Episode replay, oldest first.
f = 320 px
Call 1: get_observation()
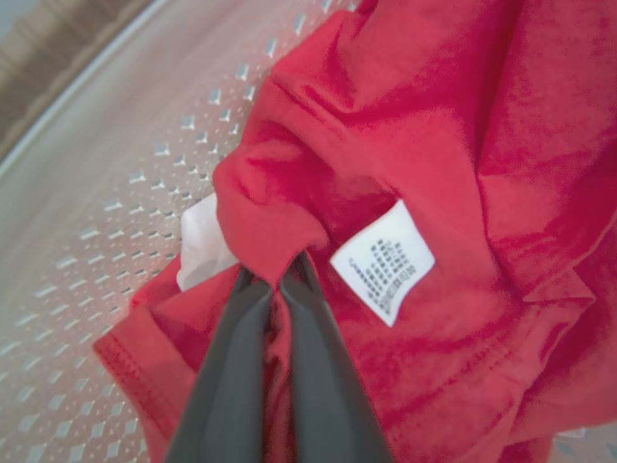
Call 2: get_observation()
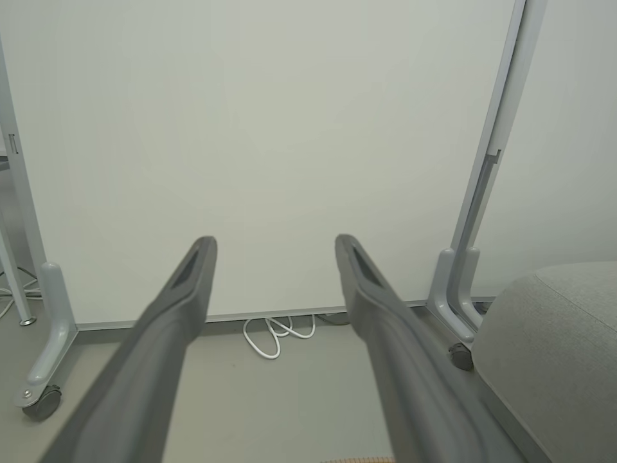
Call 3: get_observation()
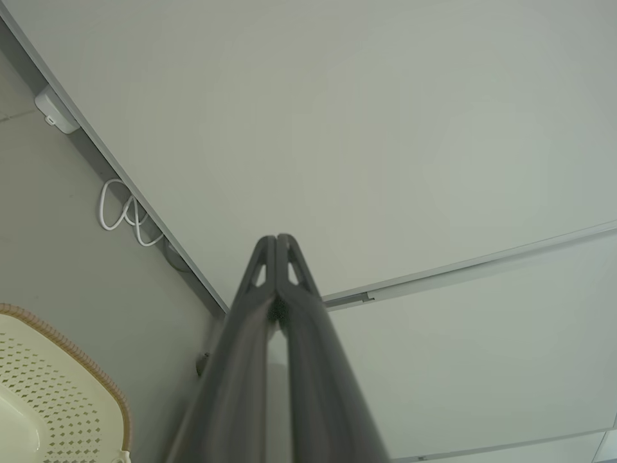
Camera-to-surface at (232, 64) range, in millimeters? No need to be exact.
~574 mm.

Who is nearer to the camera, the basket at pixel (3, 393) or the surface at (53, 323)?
The basket at pixel (3, 393).

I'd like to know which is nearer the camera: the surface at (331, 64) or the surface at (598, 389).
The surface at (331, 64).

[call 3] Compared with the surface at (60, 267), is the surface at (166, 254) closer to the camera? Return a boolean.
False

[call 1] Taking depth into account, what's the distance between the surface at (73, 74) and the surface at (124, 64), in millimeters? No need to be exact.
~13 mm.

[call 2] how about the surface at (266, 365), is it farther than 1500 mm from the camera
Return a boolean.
False

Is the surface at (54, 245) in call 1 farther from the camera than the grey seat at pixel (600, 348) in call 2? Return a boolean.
False

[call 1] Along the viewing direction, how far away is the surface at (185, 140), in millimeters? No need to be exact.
~119 mm.

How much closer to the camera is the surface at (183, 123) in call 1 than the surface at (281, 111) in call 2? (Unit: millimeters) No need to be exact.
514 mm.

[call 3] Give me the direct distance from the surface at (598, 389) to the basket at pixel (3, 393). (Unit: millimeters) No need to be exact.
~1783 mm.

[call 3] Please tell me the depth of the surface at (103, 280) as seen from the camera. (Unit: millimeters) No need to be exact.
~648 mm.

